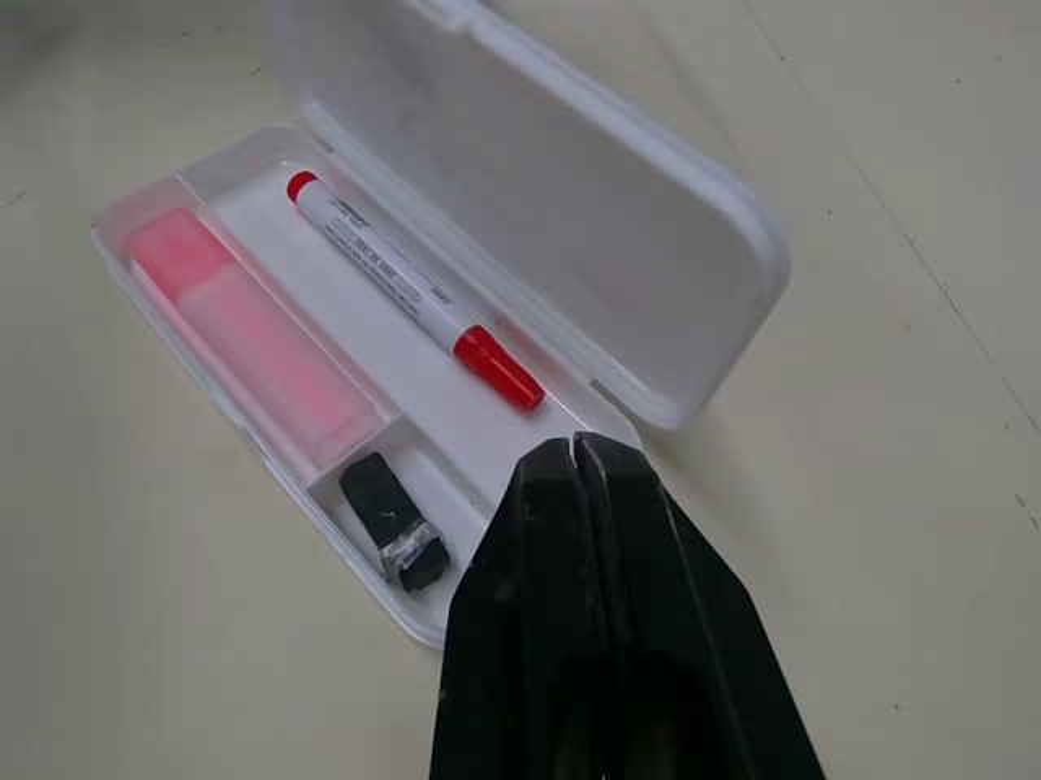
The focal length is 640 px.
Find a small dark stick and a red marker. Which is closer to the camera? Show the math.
Small dark stick: at (413, 553), depth ≈ 17.4 cm
Red marker: at (431, 307), depth ≈ 21.7 cm
Comparison: 17.4 < 21.7
Closer: small dark stick
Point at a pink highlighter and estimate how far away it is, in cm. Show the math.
Position in the image: (287, 385)
Opposite edges: (210, 370), (280, 308)
Span in pixels = √((280 - 210)² + (370 - 308)²) = 94 px
True span ≈ 3.0 cm
Distance = focal length · true span / span in pixels = 640 · 3.0 / 94 = 20.4 cm
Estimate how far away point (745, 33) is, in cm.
31.6
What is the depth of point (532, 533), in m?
0.070
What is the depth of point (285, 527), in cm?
18.5
